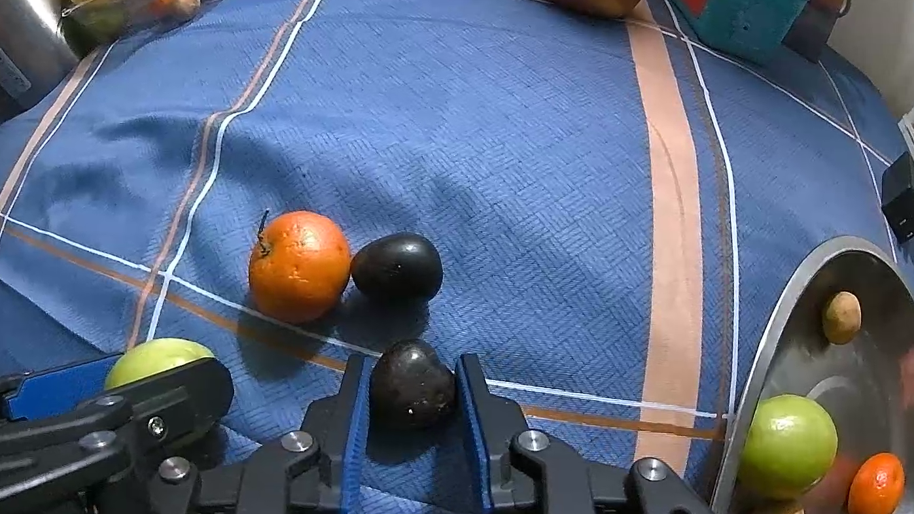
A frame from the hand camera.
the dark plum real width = 2.9 centimetres
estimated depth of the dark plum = 12.4 centimetres
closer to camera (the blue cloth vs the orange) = the orange
